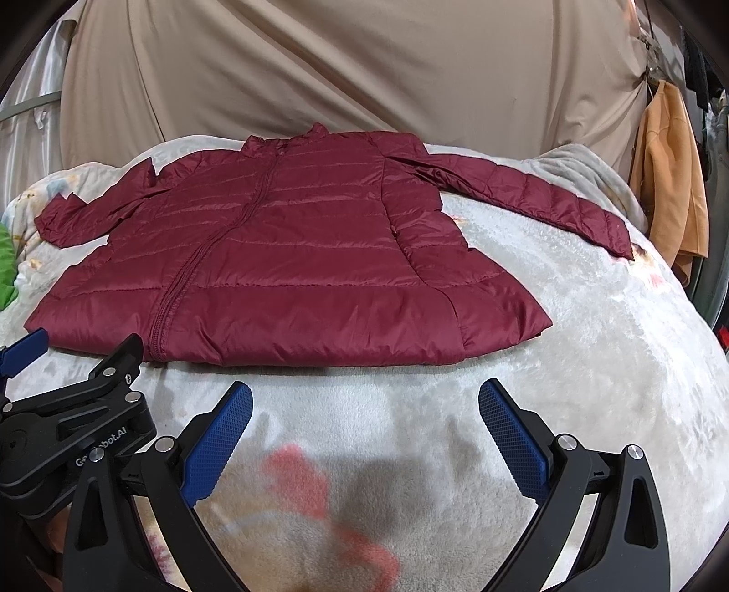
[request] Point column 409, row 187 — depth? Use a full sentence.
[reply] The z-distance from the camera to point column 409, row 187 is 40.6 cm.
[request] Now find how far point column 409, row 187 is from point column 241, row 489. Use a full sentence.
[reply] The vector from point column 241, row 489 to point column 409, row 187 has a length of 42.7 cm.
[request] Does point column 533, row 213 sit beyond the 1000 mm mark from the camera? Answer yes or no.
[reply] No.
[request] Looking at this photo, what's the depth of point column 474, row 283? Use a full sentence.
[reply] Point column 474, row 283 appears at a camera distance of 23.9 cm.
